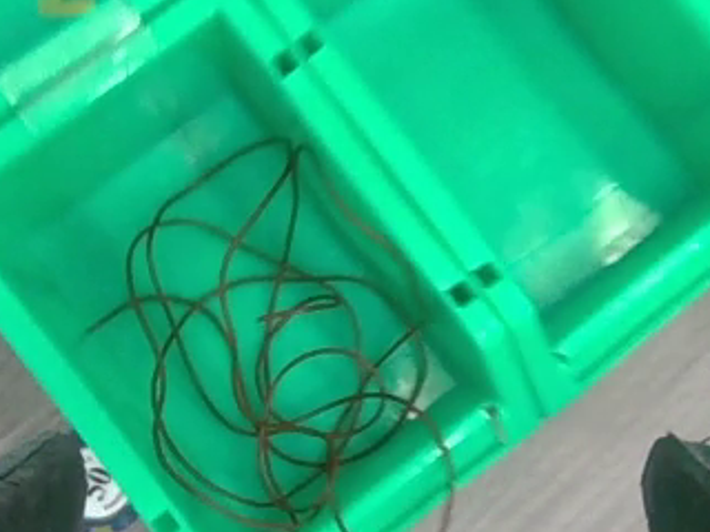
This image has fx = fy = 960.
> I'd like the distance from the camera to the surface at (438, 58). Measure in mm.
381 millimetres, roughly.
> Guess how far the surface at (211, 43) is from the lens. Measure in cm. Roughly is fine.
The camera is 32 centimetres from the surface at (211, 43).
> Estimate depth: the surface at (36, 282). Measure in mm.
It's about 329 millimetres away.
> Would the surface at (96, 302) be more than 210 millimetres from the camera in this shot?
Yes
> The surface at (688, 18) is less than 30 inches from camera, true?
Yes
